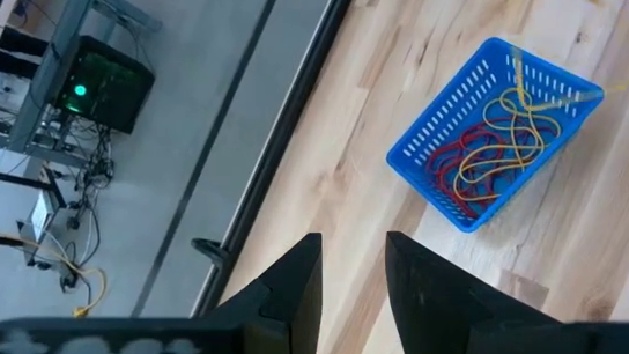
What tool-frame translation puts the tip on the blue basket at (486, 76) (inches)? 6.0 inches to the right / 1.1 inches up / 11.4 inches forward
